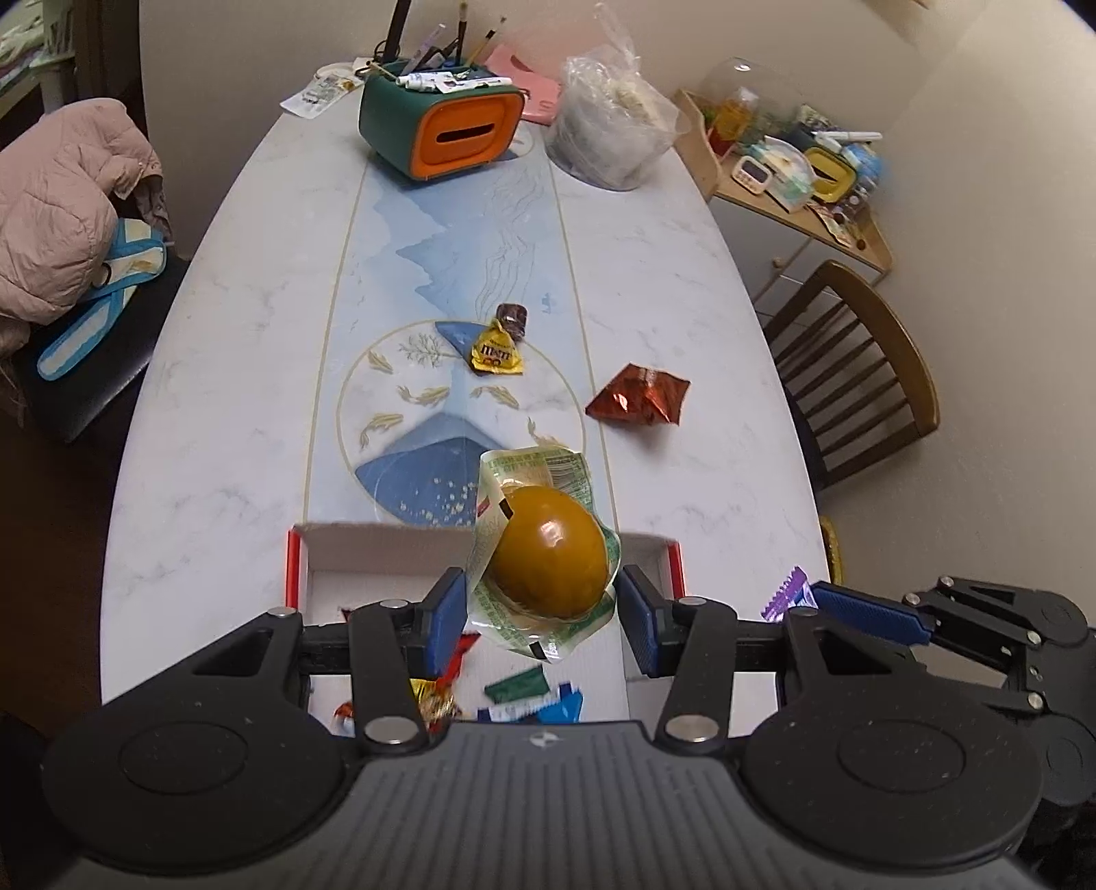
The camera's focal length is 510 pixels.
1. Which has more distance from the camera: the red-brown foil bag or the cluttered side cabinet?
The cluttered side cabinet
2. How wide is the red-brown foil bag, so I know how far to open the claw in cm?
8.5cm
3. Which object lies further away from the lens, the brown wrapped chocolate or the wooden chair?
The wooden chair
